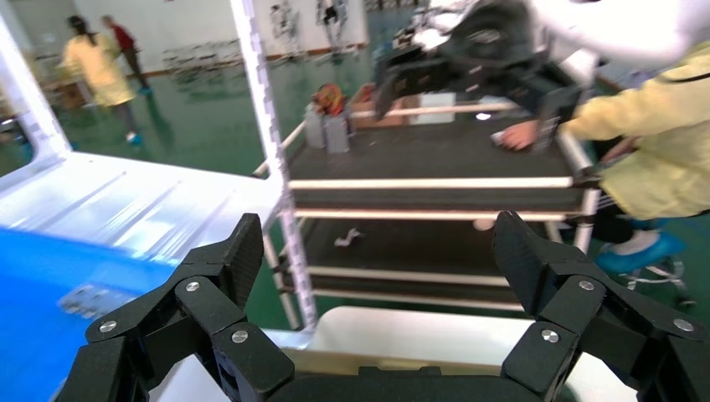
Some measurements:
> For point <0, 151> and point <188, 31>, which is farther from the camera?
Point <188, 31>
> How far is it from point <620, 189> over to point <460, 324>, in m?
About 1.08 metres
> Estimate the distance between the camera and point <460, 324>. Report lengths in m.
About 0.73 metres
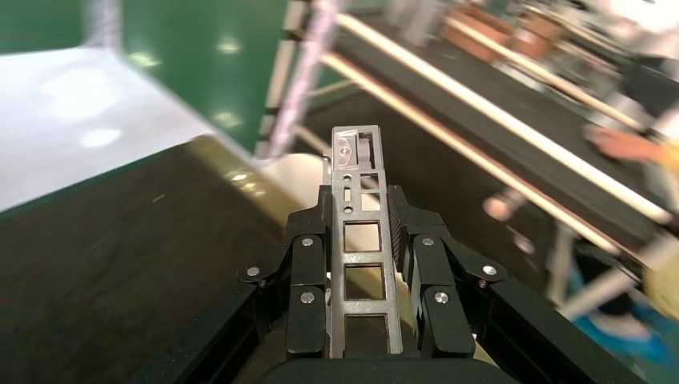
> For point <583, 156> and point <57, 353>, which is farther from the camera?
Point <583, 156>
> How far is it from point <448, 165> over to point <600, 153>, in m?
About 0.54 metres
> Estimate the distance between the camera and point <556, 258>. Report lengths in m.
About 1.31 metres
